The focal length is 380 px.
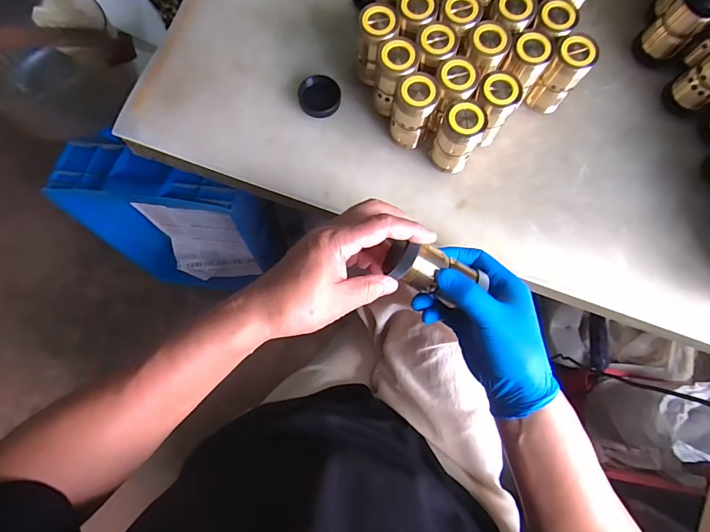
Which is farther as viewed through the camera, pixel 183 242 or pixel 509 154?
pixel 183 242

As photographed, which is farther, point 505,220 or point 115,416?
point 505,220

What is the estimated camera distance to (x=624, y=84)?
427 mm

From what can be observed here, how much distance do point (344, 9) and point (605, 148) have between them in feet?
1.091

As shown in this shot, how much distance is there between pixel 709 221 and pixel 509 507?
36.9 cm

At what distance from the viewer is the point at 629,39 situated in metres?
0.438

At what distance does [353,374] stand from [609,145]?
40.1cm

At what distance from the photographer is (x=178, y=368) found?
277mm

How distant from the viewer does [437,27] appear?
0.361m

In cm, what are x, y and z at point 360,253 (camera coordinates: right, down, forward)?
(0.5, -1.2, 35.9)

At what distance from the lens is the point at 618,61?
42.7 cm

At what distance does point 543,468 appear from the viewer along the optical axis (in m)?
0.318

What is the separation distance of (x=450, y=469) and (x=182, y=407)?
0.279 m

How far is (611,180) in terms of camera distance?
1.337 feet

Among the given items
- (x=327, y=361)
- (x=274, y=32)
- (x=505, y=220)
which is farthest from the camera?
(x=327, y=361)

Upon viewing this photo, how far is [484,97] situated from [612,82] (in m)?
0.179

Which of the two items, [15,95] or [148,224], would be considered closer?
[15,95]

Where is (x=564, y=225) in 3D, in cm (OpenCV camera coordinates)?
(21.8, -4.2, 40.1)

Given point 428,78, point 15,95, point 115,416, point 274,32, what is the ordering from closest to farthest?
point 115,416, point 428,78, point 274,32, point 15,95

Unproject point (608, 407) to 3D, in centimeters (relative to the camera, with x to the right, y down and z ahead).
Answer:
(57.5, 32.1, 87.1)

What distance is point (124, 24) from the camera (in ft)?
2.054

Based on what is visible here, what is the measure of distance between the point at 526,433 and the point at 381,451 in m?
0.139

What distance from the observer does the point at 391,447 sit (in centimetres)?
39.3
